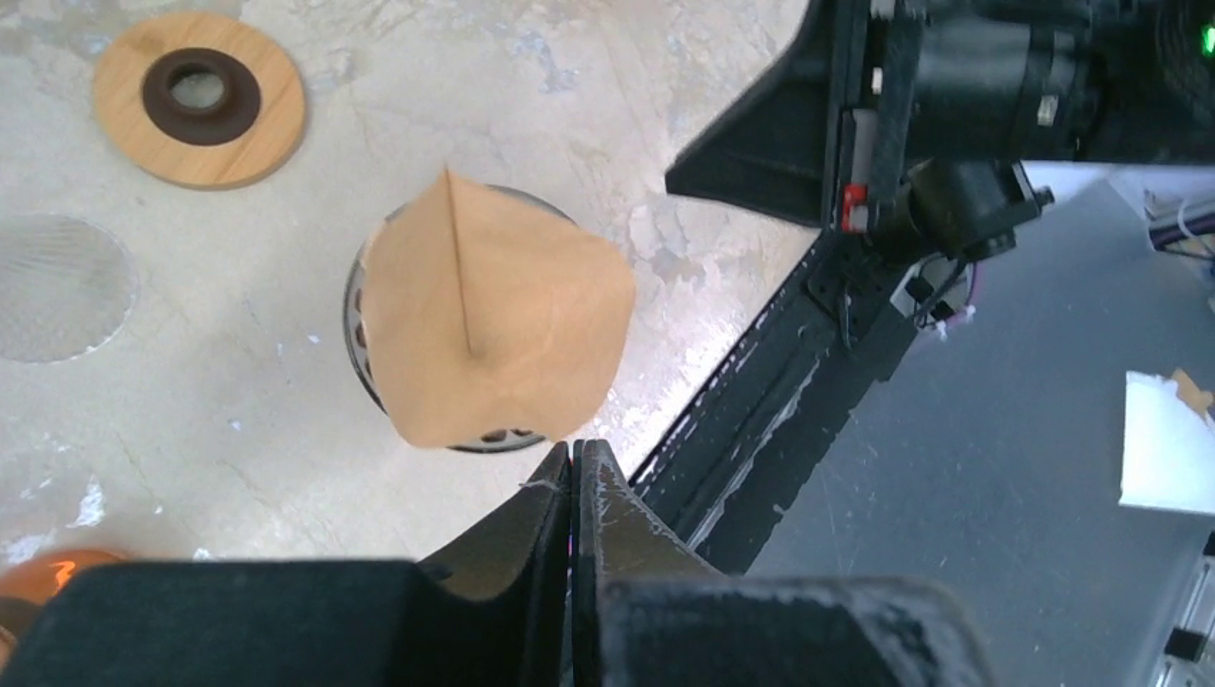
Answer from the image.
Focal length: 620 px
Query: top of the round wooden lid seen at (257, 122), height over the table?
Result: 1.8 cm.
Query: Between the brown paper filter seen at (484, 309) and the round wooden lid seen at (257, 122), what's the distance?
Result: 30.3 cm.
